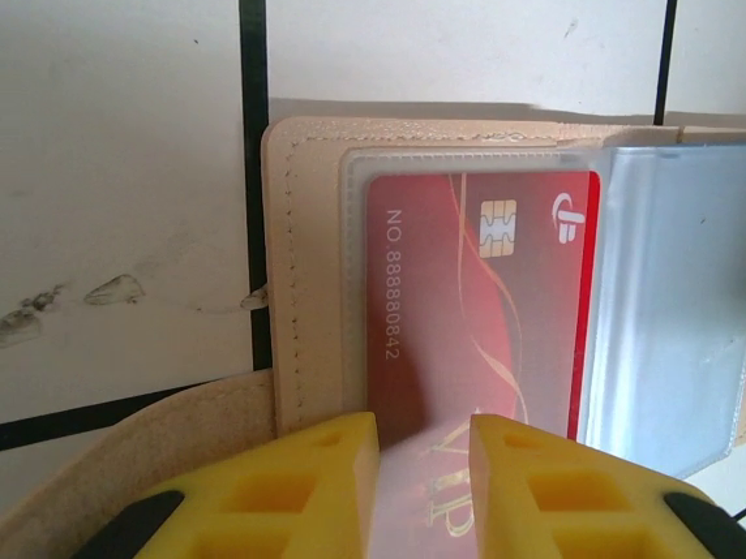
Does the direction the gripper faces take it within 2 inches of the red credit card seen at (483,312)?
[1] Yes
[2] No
1
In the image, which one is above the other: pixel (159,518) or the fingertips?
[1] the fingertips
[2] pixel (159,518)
1
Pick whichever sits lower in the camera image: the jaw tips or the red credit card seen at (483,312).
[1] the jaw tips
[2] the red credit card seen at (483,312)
1
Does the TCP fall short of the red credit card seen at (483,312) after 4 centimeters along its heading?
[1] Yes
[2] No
2
